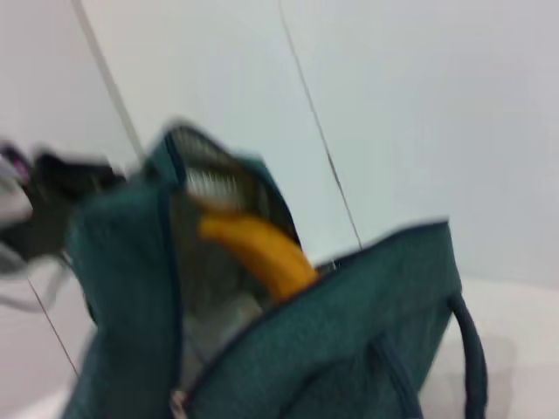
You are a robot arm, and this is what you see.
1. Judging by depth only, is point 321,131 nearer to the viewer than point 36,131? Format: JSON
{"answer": true}
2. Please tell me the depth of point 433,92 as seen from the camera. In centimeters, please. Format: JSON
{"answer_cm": 49.3}
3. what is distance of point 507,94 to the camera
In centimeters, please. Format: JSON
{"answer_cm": 43.4}
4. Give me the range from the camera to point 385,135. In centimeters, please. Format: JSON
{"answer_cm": 57.0}
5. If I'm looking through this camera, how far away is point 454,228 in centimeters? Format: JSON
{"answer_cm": 54.7}
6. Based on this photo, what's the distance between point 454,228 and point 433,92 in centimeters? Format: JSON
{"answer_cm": 14.3}
